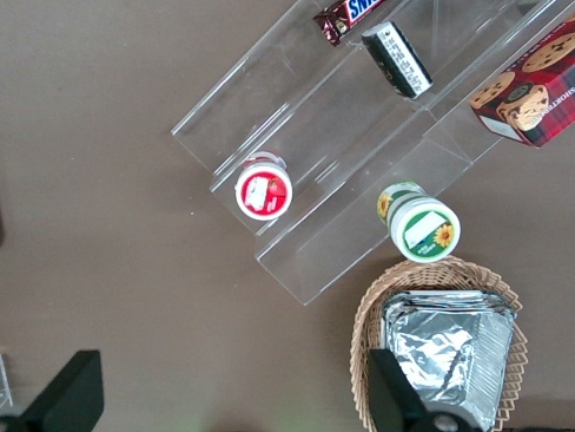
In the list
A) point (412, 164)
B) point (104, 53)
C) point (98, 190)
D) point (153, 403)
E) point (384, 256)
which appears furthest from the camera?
point (153, 403)

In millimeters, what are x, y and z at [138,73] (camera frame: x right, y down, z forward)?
(-177, -169, 543)

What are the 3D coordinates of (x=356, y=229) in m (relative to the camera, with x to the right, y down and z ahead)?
(0.077, 0.015, 0.528)

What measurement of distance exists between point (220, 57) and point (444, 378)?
0.48 metres

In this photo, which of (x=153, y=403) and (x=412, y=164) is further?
(x=153, y=403)

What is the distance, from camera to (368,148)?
1.901 ft

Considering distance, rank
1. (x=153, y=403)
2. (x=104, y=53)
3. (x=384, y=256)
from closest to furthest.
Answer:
(x=104, y=53), (x=384, y=256), (x=153, y=403)

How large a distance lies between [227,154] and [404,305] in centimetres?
28.7

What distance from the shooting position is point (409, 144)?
502mm

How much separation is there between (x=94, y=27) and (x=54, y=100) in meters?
0.10

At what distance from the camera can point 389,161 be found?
0.55 meters

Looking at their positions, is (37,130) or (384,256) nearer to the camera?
(37,130)

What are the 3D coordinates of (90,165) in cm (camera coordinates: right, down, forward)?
(-24.8, -6.3, 57.7)

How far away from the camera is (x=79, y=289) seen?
63.3 centimetres

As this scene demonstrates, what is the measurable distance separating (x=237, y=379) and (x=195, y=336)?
3.58 inches

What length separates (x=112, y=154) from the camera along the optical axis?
574 mm

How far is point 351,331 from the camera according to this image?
2.177 feet

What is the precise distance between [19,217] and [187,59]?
30.1 cm

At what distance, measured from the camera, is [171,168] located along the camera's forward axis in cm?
58.2

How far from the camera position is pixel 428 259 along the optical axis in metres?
0.39

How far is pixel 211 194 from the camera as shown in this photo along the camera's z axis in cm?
59.4

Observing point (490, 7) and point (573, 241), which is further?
point (573, 241)

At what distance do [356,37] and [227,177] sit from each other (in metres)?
0.22
